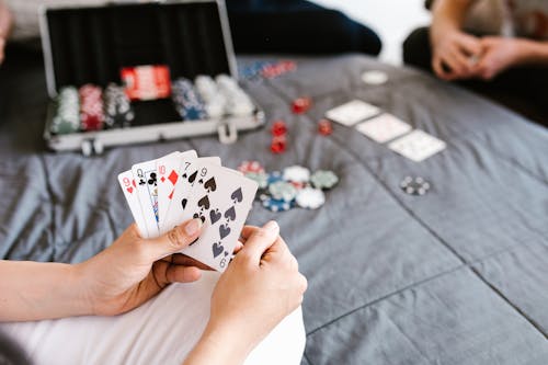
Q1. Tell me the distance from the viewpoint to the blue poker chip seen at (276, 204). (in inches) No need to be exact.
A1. 34 in.

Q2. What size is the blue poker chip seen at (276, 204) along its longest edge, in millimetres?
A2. 40 mm.

